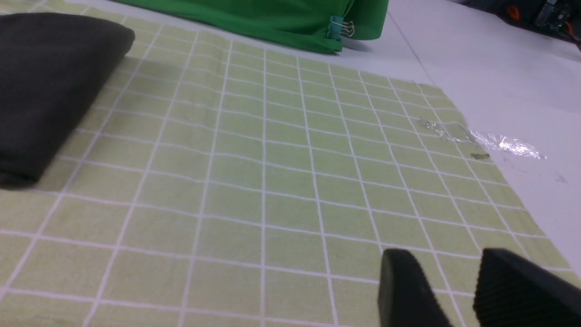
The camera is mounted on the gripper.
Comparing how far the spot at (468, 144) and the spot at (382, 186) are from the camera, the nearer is the spot at (382, 186).
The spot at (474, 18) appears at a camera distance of 40.4 inches.
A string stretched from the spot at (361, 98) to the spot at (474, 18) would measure 27.0 inches.
